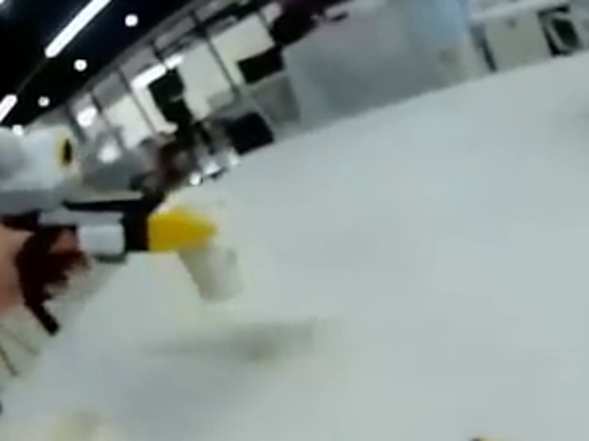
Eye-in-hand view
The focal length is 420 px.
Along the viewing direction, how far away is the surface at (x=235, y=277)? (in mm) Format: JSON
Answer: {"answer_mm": 323}
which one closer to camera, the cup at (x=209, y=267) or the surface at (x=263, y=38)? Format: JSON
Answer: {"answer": "cup at (x=209, y=267)"}
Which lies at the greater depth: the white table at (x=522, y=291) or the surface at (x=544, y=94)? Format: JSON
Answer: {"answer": "surface at (x=544, y=94)"}
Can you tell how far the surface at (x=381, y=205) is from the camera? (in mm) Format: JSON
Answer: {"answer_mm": 568}
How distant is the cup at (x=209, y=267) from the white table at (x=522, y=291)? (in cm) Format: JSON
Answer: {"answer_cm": 25.3}
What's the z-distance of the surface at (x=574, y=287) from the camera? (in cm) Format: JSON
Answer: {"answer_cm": 28.0}
